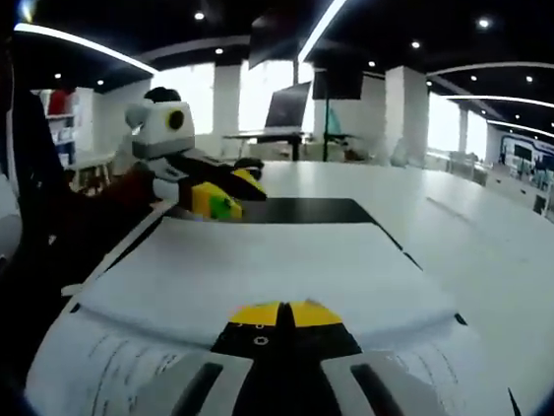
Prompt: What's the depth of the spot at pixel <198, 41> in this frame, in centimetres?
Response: 287.1

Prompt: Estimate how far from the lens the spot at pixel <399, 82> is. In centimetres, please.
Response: 328.1

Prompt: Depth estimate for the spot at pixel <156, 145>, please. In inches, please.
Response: 8.4

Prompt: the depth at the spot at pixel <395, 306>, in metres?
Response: 0.129

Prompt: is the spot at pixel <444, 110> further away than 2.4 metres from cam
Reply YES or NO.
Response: YES.

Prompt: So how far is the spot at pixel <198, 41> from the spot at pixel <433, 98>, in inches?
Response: 218.0

